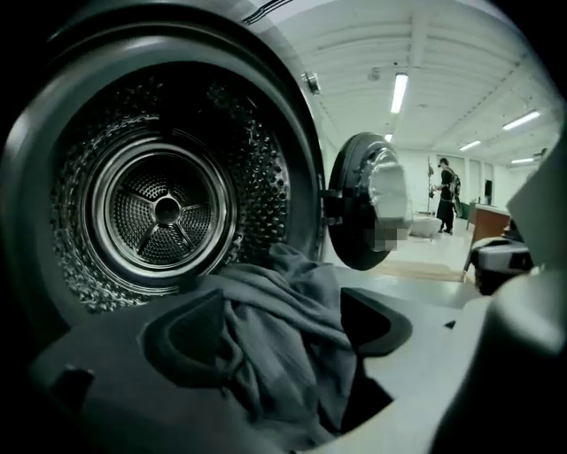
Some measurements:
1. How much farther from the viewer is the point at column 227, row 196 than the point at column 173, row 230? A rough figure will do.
15 cm
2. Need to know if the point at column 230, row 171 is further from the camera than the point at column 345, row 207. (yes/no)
Yes
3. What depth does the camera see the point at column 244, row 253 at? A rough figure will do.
56 cm
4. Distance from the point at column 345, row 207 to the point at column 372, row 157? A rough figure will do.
16 cm
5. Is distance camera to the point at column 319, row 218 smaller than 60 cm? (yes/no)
Yes
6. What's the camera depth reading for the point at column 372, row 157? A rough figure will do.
30 cm
